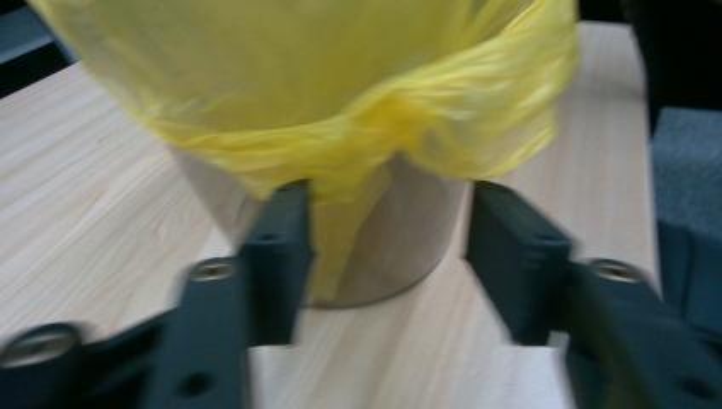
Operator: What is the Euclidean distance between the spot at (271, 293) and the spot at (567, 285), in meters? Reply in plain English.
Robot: Roughly 0.061 meters in a straight line.
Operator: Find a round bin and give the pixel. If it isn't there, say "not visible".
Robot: (375, 247)
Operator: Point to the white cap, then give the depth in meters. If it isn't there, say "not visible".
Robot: not visible
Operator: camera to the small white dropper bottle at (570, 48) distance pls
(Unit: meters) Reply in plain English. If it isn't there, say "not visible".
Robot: not visible
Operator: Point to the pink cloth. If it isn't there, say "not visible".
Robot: not visible
